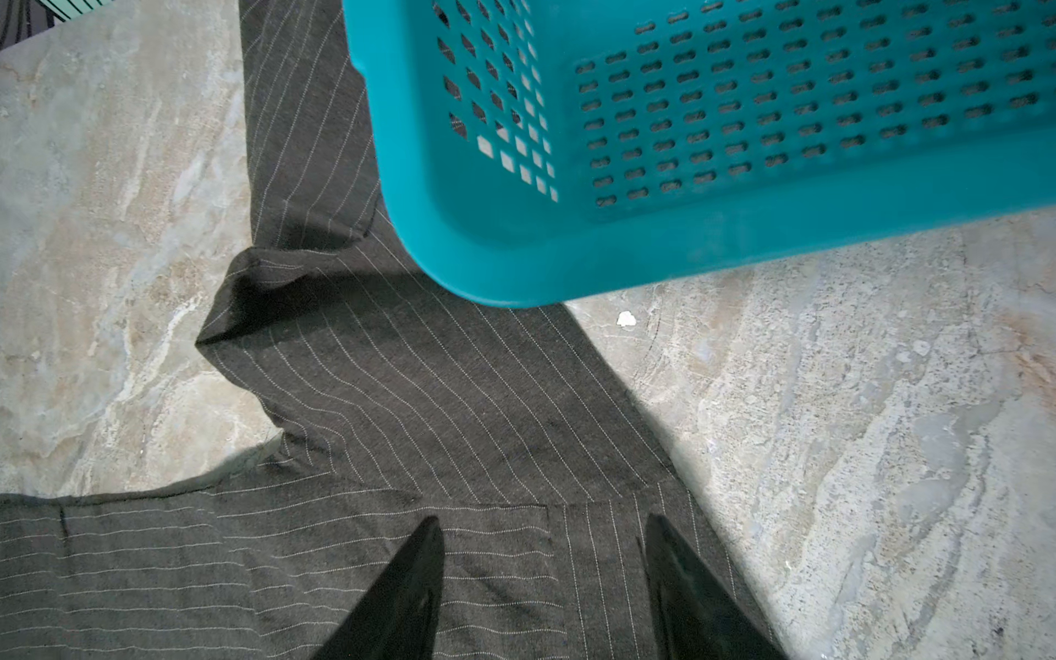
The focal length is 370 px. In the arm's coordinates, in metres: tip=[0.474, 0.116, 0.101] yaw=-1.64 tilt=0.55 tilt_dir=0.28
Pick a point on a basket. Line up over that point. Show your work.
Basket: pixel (685, 252)
Where the gripper would land: (571, 442)
Gap right in the image ≈ 0.035 m
Gap up in the image ≈ 0.064 m
Image right, in the arm's axes = (cos(yaw), sin(yaw)) = (cos(-1.64), sin(-1.64)) = (-0.069, -0.998)
Image up, in the arm's axes = (-sin(yaw), cos(yaw)) = (0.998, -0.069)
Move = gap right × image right + gap up × image up = 0.035 × (-0.069, -0.998) + 0.064 × (0.998, -0.069) = (0.061, -0.039) m
Goal = tip + move = (0.474, 0.116) + (0.061, -0.039) = (0.535, 0.077) m
Distance to move = √(0.061² + (-0.039)²) = 0.072 m
Already lined up (within 0.02 m)? 0.072 ≥ 0.02, so no
